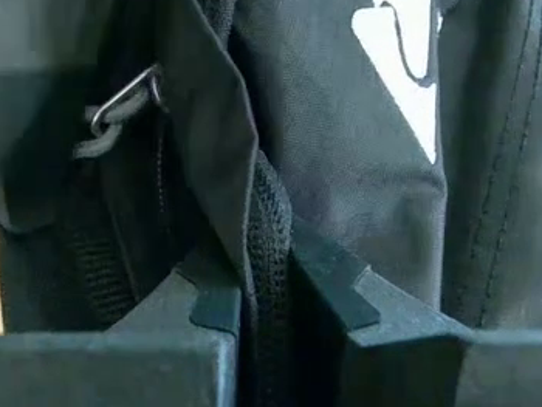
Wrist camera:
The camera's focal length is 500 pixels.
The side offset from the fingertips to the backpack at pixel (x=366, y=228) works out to 0.031 m to the right.
